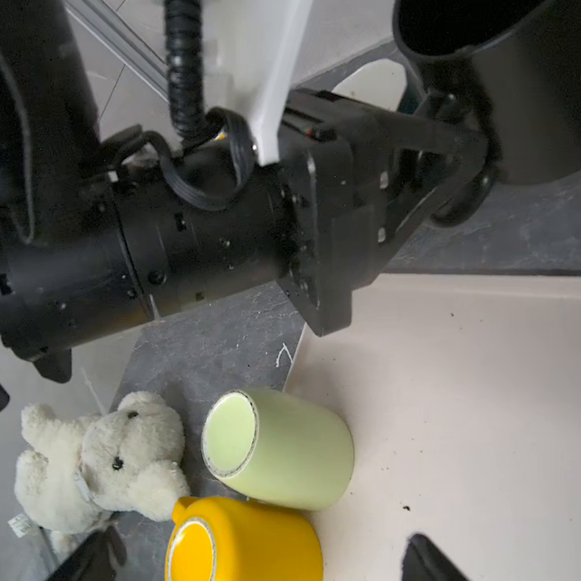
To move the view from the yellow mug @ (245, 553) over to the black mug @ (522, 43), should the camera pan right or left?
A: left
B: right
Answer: B
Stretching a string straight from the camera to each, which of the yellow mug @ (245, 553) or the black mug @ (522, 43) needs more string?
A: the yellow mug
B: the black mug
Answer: A
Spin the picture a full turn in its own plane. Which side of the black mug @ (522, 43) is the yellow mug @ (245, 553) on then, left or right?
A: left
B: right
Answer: A
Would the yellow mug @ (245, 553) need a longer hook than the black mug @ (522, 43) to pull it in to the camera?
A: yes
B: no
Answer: A
